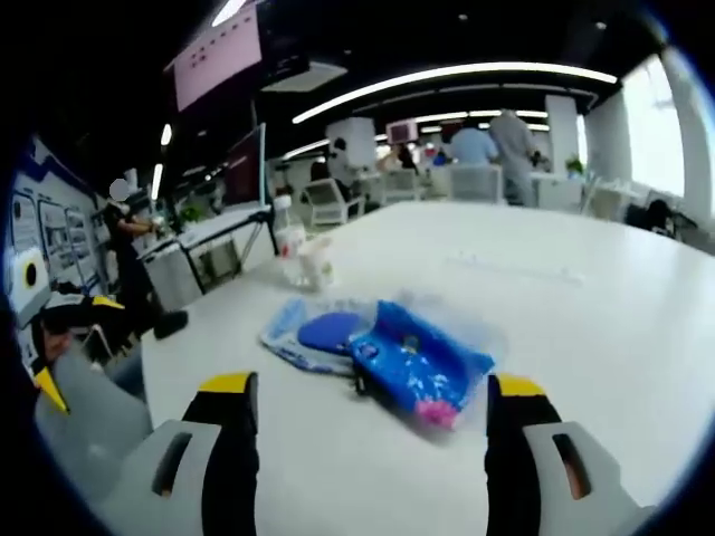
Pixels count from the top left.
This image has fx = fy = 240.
From the pale blue pouch at <286, 323> to the thin white strip at <513, 268> it is 41.3 centimeters.
The paper cup at <317, 266> sits 39.9 centimeters from the camera.
The red label at <288, 241> and the blue patterned packet at <419, 363> are 32.6 centimeters apart.
Measured point to point, pixel <335, 351> and the paper cup at <317, 266> are 17.1 centimeters apart.
The distance from the camera to the pale blue pouch at <286, 323> is 33.6 centimeters.
distance from pixel <407, 460> to pixel <451, 344> is roughly 10.8 centimeters
From the lens, the red label at <288, 241> is about 42.2 centimeters away.
